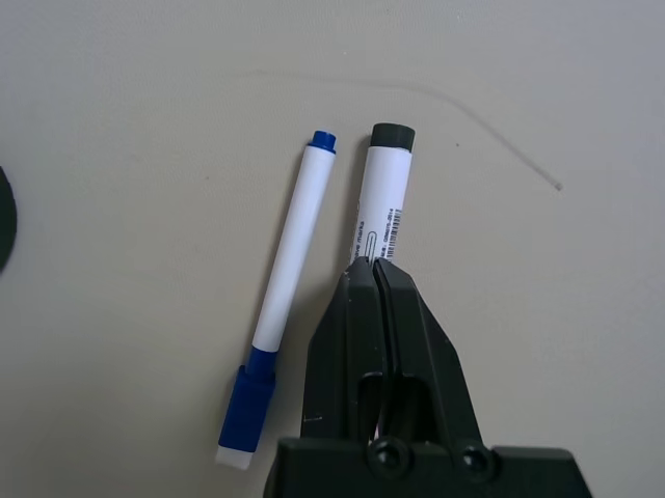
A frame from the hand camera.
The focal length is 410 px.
Check the length of the black-capped marker seen at column 383, row 201. Reply in plain English.
It comes to about 4.4 cm.
How broad is the black-capped marker seen at column 383, row 201? Reply in plain English.
About 1.4 cm across.
What depth does the camera see the black-capped marker seen at column 383, row 201 at? Reply in plain English.
12.8 cm, roughly.
